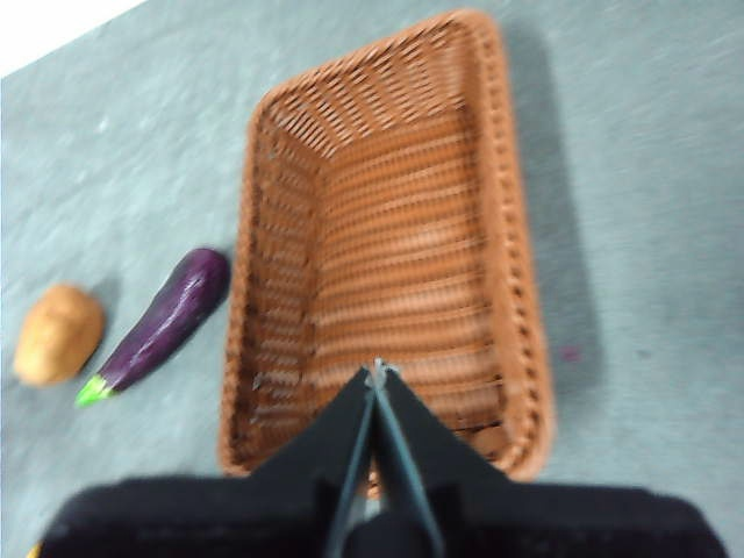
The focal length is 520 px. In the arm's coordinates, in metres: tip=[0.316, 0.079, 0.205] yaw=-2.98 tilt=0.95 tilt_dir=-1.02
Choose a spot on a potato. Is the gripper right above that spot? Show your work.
Potato: at (59, 335)
Where the gripper would land: (509, 452)
Gap right in the image ≈ -0.381 m
Gap up in the image ≈ 0.124 m
Image right, in the arm's axes = (cos(yaw), sin(yaw)) = (cos(-2.98), sin(-2.98)) = (-0.987, -0.161)
Image up, in the arm's axes = (-sin(yaw), cos(yaw)) = (0.161, -0.987)
Move = gap right * image right + gap up * image up = -0.381 * (-0.987, -0.161) + 0.124 * (0.161, -0.987) = (0.396, -0.061) m
Goal = tip + move = (0.316, 0.079) + (0.396, -0.061) = (0.712, 0.018) m
Distance to move = sqrt(0.396^2 + (-0.061)^2) = 0.401 m
Lined up (within 0.02 m)? 0.401 >= 0.02, so no
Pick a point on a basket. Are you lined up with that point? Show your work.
Basket: at (384, 233)
Where the gripper would land: (509, 452)
Gap right in the image ≈ -0.078 m
Gap up in the image ≈ 0.154 m
Image right, in the arm's axes = (cos(yaw), sin(yaw)) = (cos(-2.98), sin(-2.98)) = (-0.987, -0.161)
Image up, in the arm's axes = (-sin(yaw), cos(yaw)) = (0.161, -0.987)
Move = gap right * image right + gap up * image up = -0.078 * (-0.987, -0.161) + 0.154 * (0.161, -0.987) = (0.102, -0.139) m
Goal = tip + move = (0.316, 0.079) + (0.102, -0.139) = (0.418, -0.060) m
Distance to move = sqrt(0.102^2 + (-0.139)^2) = 0.172 m
Lined up (within 0.02 m)? 0.172 >= 0.02, so no
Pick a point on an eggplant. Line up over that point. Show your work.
Eggplant: at (162, 320)
Where the gripper would land: (509, 452)
Gap right in the image ≈ -0.275 m
Gap up in the image ≈ 0.124 m
Image right, in the arm's axes = (cos(yaw), sin(yaw)) = (cos(-2.98), sin(-2.98)) = (-0.987, -0.161)
Image up, in the arm's axes = (-sin(yaw), cos(yaw)) = (0.161, -0.987)
Move = gap right * image right + gap up * image up = -0.275 * (-0.987, -0.161) + 0.124 * (0.161, -0.987) = (0.291, -0.078) m
Goal = tip + move = (0.316, 0.079) + (0.291, -0.078) = (0.607, 0.001) m
Distance to move = sqrt(0.291^2 + (-0.078)^2) = 0.301 m
Lined up before the move (within 0.02 m)? 0.301 >= 0.02, so no
